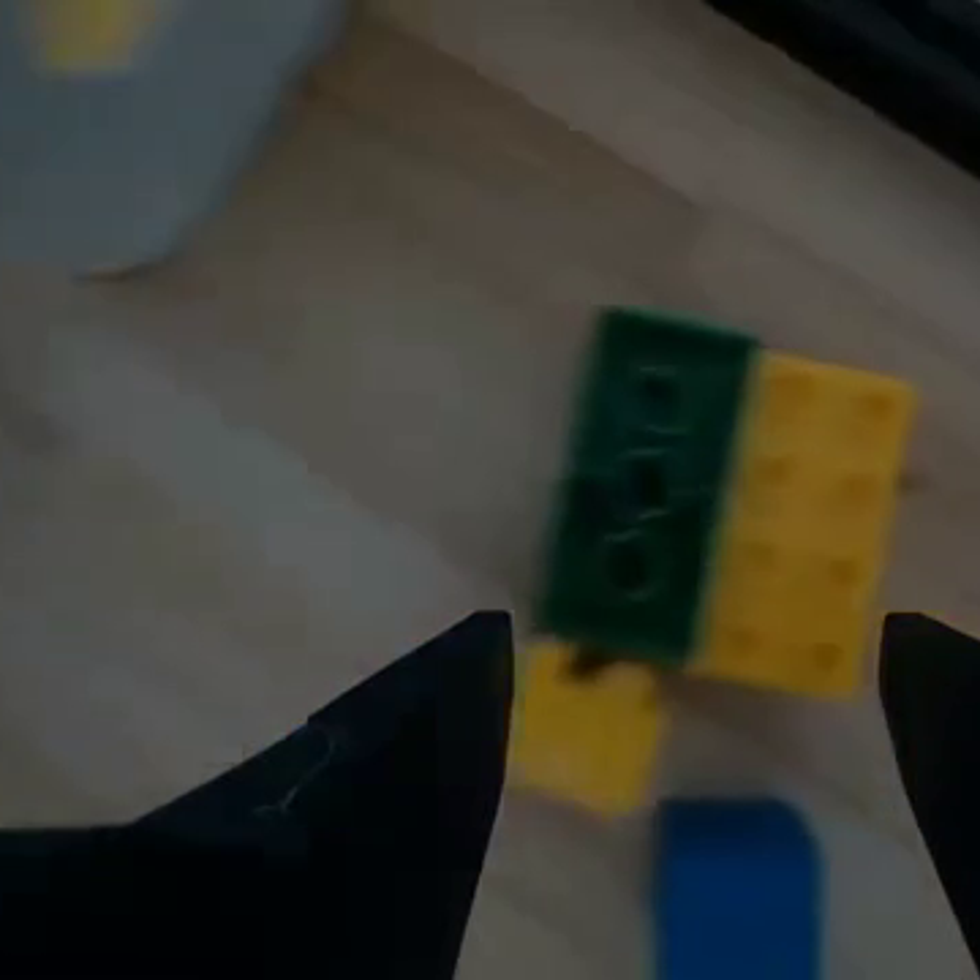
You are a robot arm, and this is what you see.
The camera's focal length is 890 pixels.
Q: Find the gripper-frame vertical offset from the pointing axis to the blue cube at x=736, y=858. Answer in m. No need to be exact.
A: Shift 0.06m down.
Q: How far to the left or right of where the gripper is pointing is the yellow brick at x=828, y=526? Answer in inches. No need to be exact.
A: Around 1in to the right.
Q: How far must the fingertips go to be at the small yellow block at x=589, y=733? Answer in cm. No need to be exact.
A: 6cm away.
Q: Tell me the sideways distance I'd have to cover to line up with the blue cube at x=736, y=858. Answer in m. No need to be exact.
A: Should be 0.01m to the right.
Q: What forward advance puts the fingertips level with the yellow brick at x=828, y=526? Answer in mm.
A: Still 62mm.
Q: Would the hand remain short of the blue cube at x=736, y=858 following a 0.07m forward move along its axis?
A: no
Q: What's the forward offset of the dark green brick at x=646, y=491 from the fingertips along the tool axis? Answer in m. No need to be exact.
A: 0.07m along the approach axis.
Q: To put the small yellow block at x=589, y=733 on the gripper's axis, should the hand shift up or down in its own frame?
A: Move the gripper down.
